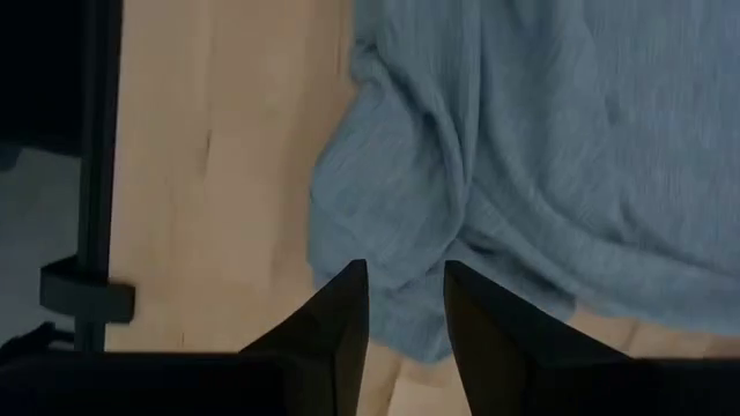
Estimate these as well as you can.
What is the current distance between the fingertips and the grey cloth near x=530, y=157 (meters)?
approximately 0.131m
